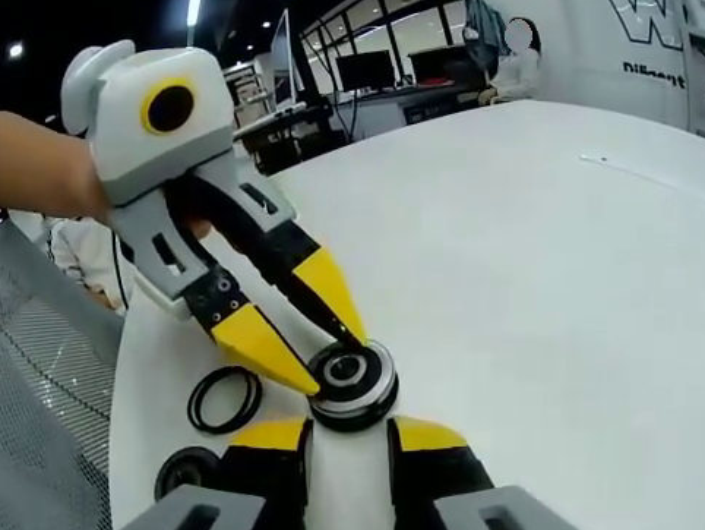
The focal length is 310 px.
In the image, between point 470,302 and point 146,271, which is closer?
point 146,271

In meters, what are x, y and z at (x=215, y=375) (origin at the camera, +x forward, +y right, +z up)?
(0.165, -0.082, -0.066)

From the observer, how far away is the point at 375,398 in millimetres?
115

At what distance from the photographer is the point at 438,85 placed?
1.806m

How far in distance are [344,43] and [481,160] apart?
4764 mm

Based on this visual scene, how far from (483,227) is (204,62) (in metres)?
0.222

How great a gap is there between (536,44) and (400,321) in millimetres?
2199

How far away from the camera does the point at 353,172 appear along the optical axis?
451mm

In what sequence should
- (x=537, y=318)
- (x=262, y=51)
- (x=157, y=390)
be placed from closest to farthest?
(x=537, y=318) < (x=157, y=390) < (x=262, y=51)

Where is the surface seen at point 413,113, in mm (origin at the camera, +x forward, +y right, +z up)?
(1879, 414, 1017)

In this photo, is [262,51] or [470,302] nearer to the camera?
[470,302]

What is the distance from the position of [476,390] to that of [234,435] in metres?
0.118

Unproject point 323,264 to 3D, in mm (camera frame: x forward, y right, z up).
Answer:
(139, -13, 0)

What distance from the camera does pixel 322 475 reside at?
0.344ft

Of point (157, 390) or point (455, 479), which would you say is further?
point (157, 390)

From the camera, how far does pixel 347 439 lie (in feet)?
0.385

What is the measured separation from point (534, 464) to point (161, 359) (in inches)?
9.41

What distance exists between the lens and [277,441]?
79 mm

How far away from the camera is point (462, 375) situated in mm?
130

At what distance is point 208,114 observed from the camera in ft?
0.412

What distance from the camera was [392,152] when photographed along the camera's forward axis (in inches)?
19.75

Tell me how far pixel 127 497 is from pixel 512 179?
0.424 metres

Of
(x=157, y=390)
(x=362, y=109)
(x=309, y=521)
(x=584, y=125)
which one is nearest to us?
(x=309, y=521)
